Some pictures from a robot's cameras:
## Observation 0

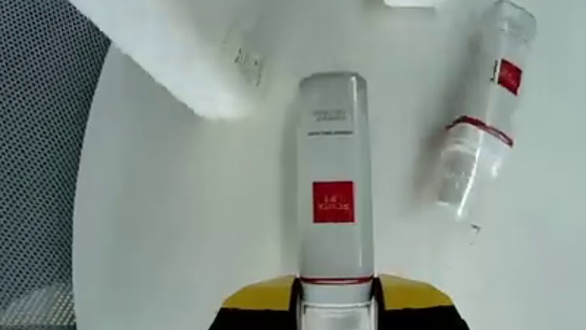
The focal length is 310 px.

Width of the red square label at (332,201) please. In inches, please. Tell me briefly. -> I'd put it at 0.6 inches.
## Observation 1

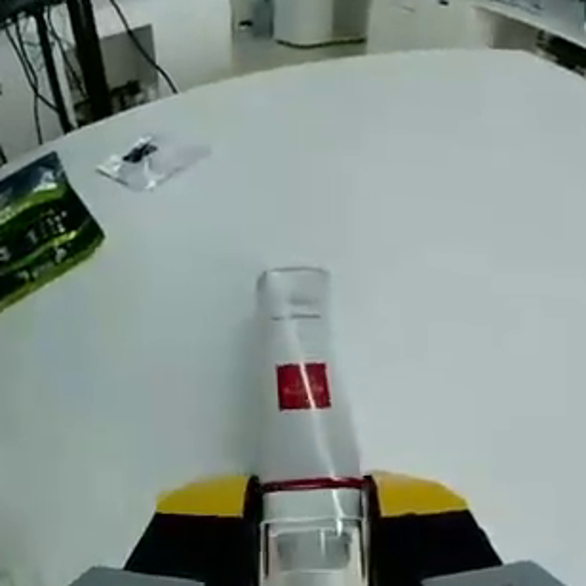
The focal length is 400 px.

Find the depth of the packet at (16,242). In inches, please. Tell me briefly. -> The camera is 7.7 inches from the packet at (16,242).
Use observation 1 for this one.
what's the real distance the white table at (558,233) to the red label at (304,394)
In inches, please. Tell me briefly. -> 8.1 inches
